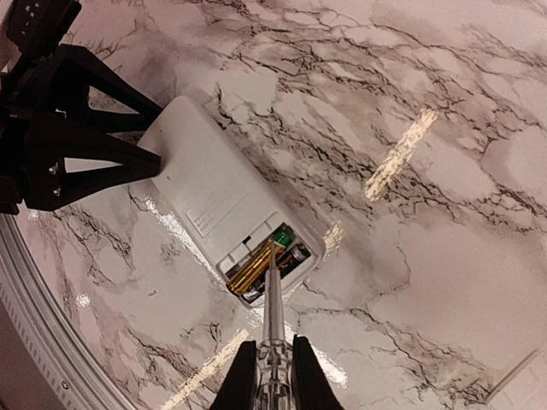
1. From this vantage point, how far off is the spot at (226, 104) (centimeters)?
~18.0 cm.
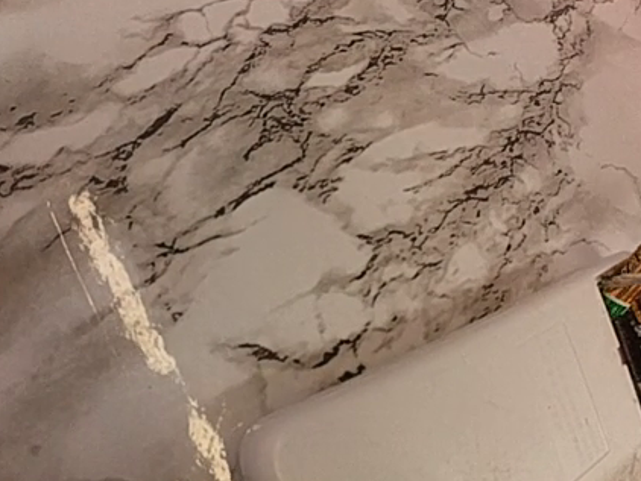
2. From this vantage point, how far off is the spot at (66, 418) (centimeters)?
~9.0 cm.
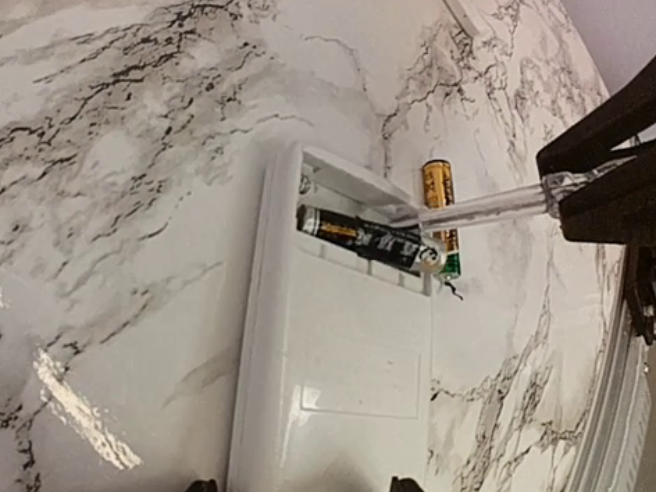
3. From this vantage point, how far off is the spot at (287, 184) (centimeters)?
~11.0 cm.
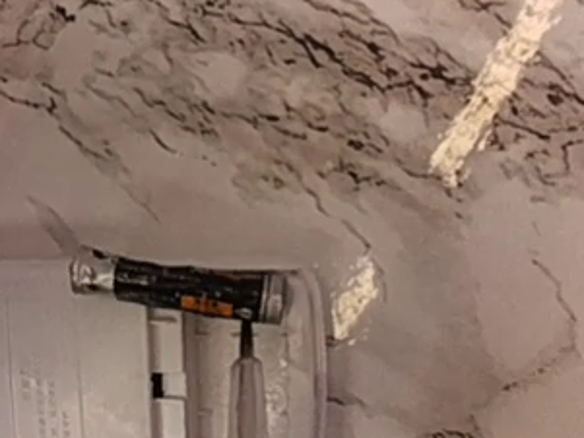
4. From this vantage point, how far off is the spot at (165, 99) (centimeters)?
~15.1 cm.
